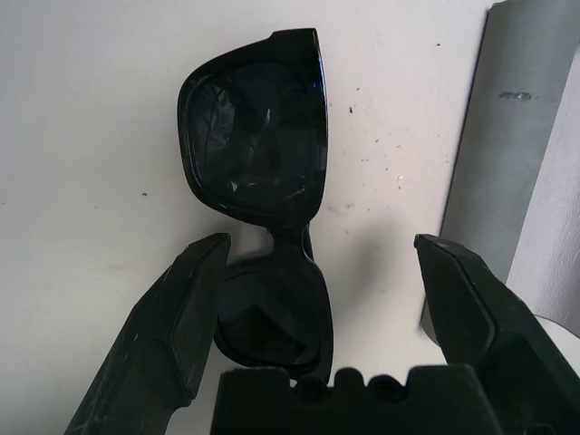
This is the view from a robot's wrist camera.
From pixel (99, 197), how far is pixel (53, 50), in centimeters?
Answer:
approx. 4.9 cm
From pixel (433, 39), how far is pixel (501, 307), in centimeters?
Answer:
approx. 10.7 cm
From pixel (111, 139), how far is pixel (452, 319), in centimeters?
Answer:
approx. 12.3 cm
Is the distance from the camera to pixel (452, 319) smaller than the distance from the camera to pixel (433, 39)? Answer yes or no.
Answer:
yes
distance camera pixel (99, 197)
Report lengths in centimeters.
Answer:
approx. 12.8 cm
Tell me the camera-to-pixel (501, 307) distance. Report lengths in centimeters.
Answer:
approx. 8.3 cm
